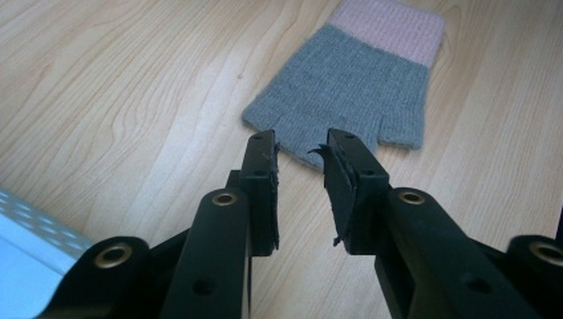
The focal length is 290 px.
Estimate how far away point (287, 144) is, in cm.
18.9
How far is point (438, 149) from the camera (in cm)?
20.0
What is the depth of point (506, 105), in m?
0.216
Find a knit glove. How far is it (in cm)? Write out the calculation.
Pixel: (348, 85)
Edge pixels: (281, 70), (423, 97)
Size in pixels = sqrt((423 - 281)^2 + (97 - 70)^2) = 145 px
Real size: about 10.5 cm
Depth = focal length * real size / size in pixels = 290 * 10.5 / 145 = 21.0 cm
